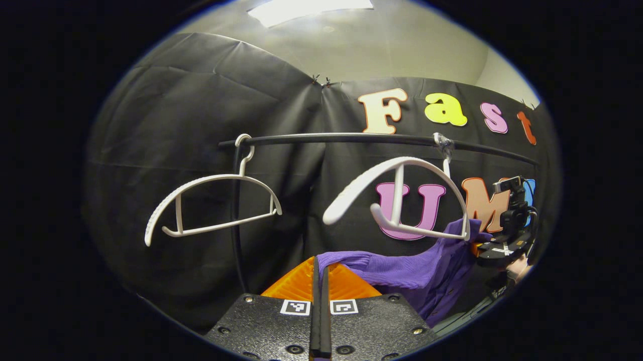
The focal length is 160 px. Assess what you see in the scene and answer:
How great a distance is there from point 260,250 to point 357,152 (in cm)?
64.6

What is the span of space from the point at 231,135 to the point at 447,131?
0.85 metres

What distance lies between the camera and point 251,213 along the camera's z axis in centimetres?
50.6

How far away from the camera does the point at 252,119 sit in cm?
50.5

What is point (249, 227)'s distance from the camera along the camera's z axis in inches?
19.73

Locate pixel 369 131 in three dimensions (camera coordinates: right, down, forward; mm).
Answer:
(236, -286, 718)

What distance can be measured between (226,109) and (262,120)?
162mm

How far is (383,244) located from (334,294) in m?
0.65

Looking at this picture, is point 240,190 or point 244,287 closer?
point 244,287

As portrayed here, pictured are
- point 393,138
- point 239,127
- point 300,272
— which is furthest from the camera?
point 239,127

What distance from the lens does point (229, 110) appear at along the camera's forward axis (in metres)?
0.42

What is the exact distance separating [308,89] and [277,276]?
1.13 meters

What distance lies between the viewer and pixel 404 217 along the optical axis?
2.005 feet

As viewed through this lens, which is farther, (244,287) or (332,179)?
(332,179)

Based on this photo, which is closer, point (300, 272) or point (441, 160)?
point (300, 272)

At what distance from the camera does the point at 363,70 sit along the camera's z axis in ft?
2.77

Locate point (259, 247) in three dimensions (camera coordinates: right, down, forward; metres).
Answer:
(-0.233, 0.282, 0.534)

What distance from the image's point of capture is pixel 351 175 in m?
0.73

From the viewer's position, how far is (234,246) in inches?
10.20

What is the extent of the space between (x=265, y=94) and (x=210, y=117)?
0.28 metres

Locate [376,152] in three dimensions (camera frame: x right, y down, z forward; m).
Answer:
(0.248, -0.159, 0.688)

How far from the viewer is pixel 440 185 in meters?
0.53

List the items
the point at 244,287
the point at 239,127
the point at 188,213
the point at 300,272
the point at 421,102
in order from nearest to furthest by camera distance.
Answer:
the point at 300,272 → the point at 244,287 → the point at 188,213 → the point at 239,127 → the point at 421,102
